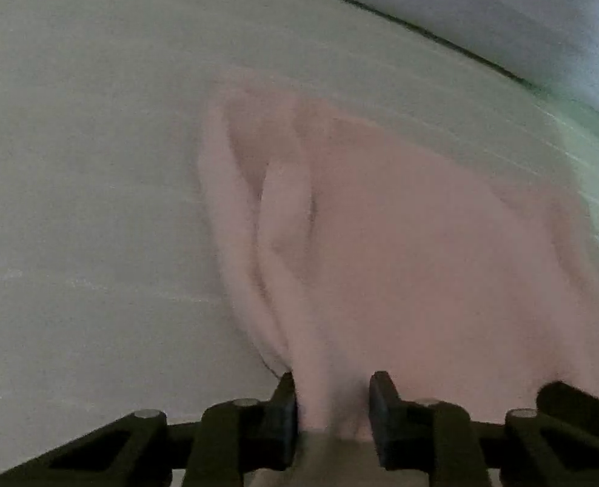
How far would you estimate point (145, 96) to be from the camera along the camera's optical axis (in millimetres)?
206

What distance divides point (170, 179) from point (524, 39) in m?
0.356

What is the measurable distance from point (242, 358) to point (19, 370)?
0.086 meters

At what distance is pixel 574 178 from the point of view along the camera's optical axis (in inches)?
14.02

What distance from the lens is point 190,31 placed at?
0.239 meters

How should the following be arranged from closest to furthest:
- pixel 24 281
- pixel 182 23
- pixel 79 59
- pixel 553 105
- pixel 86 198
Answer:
1. pixel 24 281
2. pixel 86 198
3. pixel 79 59
4. pixel 182 23
5. pixel 553 105

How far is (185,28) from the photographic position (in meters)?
0.238

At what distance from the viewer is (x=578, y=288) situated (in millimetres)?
274

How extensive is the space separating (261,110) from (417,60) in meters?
0.170

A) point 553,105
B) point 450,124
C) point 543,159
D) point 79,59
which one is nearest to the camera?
point 79,59

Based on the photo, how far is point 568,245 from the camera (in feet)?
0.956

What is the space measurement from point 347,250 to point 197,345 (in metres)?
0.081

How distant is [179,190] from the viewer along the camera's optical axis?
0.625 ft

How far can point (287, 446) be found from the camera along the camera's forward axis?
0.092 metres

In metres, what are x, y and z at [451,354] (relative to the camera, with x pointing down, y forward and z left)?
(0.052, 0.198, -0.071)

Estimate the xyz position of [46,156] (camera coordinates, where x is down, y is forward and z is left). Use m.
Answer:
(-0.039, 0.173, 0.111)

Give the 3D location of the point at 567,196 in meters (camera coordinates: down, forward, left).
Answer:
(-0.043, 0.333, -0.225)

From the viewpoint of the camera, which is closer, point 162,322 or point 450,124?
point 162,322

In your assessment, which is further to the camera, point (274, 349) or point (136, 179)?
point (136, 179)

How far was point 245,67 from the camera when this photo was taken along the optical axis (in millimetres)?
241

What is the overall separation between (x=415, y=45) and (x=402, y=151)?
140 millimetres

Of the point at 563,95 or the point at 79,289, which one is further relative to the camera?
the point at 563,95
